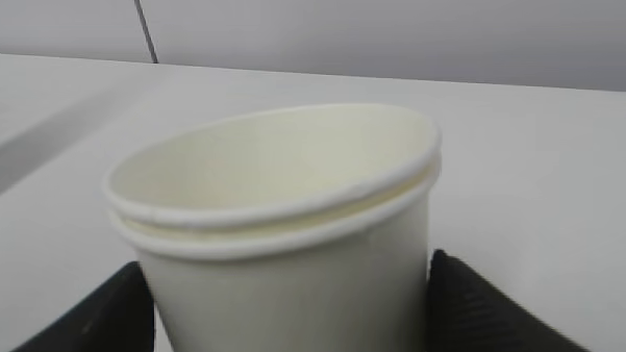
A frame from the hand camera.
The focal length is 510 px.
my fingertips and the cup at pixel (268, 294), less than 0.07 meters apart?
Yes.
